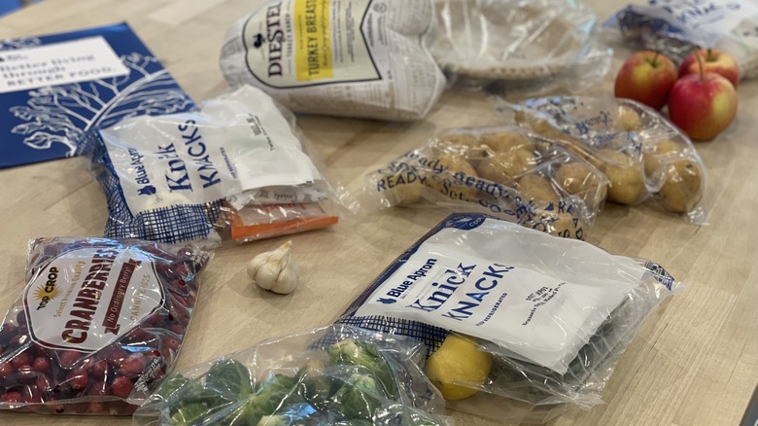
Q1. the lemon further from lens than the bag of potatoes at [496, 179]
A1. No.

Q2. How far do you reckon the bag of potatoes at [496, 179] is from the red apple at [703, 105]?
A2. Around 1.0 feet.

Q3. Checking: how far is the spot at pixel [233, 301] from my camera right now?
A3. Around 3.9 feet.

